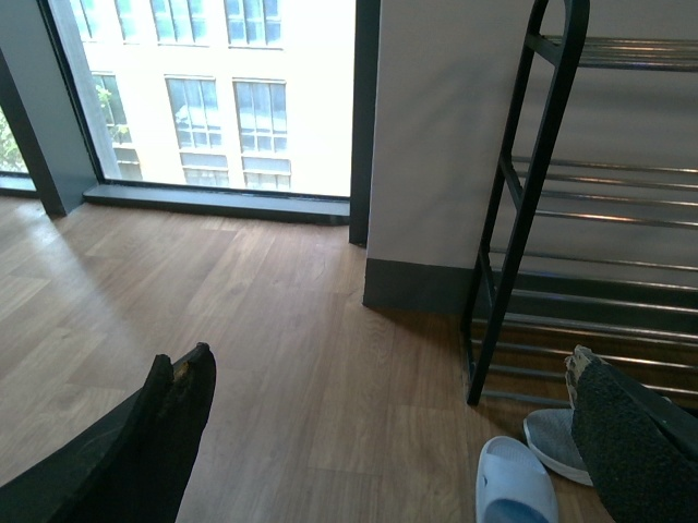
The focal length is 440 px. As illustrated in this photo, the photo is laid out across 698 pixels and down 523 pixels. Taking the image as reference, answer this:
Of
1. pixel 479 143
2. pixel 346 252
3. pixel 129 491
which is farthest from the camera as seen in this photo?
pixel 346 252

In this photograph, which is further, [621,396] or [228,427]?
[228,427]

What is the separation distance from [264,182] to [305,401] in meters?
0.778

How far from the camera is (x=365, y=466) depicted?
607 mm

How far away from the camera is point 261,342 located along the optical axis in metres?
0.802

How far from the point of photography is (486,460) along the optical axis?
566mm

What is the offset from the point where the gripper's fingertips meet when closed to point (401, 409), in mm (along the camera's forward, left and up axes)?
(578, -74, -199)

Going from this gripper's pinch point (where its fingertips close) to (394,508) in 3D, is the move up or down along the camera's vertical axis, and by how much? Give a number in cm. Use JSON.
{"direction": "down", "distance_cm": 29.0}

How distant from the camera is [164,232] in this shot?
3.841ft

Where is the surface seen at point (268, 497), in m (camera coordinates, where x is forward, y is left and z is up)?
(0.574, 0.106, -0.304)

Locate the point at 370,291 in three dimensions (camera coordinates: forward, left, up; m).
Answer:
(0.841, -0.041, -0.045)

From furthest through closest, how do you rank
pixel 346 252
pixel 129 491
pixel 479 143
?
pixel 346 252 > pixel 479 143 > pixel 129 491

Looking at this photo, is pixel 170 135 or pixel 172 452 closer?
pixel 172 452

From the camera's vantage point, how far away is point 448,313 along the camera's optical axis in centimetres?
84.9

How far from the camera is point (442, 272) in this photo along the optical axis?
794 millimetres

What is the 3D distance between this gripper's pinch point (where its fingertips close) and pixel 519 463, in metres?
0.556

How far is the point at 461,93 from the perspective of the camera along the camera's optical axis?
0.599m

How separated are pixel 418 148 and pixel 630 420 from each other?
61.8 centimetres

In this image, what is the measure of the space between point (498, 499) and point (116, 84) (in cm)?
130.4

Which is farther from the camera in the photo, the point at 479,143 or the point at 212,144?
the point at 212,144

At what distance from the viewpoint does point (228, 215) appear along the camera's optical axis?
124.3cm

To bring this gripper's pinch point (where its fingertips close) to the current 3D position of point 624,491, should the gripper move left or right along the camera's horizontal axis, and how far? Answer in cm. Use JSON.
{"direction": "right", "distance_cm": 4.1}

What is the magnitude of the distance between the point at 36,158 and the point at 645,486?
143.7 centimetres

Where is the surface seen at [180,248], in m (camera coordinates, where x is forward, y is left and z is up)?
(1.094, 0.424, 0.048)

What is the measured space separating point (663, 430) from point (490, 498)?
536mm

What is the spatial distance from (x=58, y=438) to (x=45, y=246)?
662mm

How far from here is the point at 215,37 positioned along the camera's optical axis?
1067mm
